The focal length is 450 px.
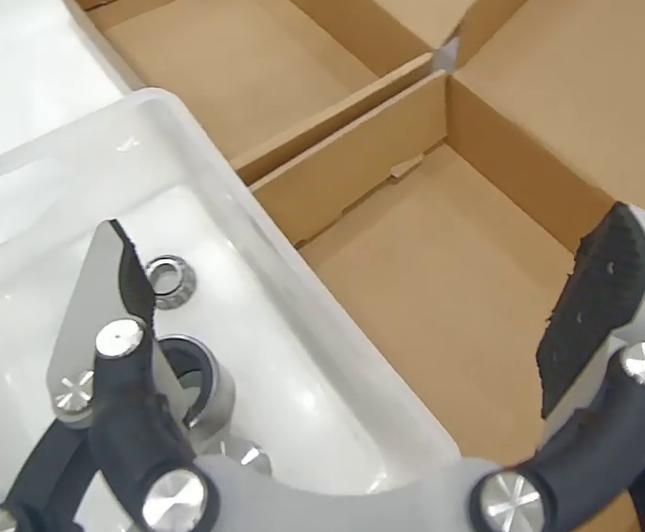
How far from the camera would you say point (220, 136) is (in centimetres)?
39.2

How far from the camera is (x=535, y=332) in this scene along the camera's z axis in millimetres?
331

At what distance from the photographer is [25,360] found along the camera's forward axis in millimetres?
326

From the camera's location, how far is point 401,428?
9.96 inches

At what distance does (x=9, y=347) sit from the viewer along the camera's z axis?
328 millimetres

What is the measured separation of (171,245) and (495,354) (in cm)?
25.5

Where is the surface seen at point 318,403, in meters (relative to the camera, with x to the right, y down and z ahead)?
(-0.003, 0.091, 0.318)

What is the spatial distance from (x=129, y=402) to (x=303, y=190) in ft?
0.826

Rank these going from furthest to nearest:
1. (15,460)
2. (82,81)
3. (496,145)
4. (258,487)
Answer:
(82,81) > (496,145) > (15,460) > (258,487)

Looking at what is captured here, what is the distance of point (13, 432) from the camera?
30.8cm

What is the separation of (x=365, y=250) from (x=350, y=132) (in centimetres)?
9.3

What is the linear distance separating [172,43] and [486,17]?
0.997 ft

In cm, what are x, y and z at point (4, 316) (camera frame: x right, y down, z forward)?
(-22.3, 3.4, 33.6)

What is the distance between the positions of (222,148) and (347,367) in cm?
21.8

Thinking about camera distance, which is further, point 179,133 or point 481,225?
point 481,225

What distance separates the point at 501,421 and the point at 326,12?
40.3 cm

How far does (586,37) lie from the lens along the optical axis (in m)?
0.296

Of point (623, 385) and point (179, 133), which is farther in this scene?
point (179, 133)

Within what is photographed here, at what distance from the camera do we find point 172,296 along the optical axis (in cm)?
33.0

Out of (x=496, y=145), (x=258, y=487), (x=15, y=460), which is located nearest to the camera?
(x=258, y=487)

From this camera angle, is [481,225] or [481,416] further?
[481,225]

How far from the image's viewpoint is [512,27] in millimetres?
320

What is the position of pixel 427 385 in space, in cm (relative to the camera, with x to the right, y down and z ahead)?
(7.1, 8.2, 31.7)
